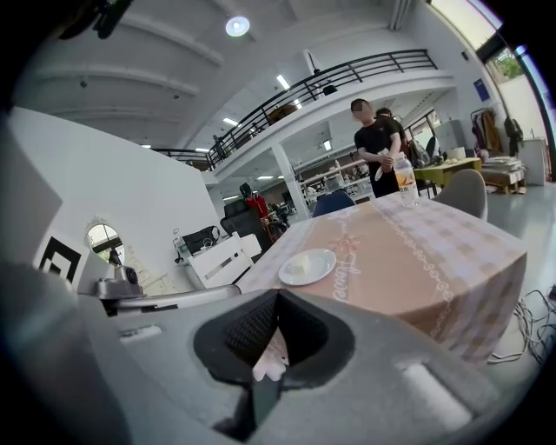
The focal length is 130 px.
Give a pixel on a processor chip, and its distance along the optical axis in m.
I can't find the processor chip in this picture.
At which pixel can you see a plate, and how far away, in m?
307,266, 0.316 meters
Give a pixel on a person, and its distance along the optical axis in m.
375,143, 0.849 meters
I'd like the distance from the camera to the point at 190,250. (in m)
Its depth is about 1.196 meters.
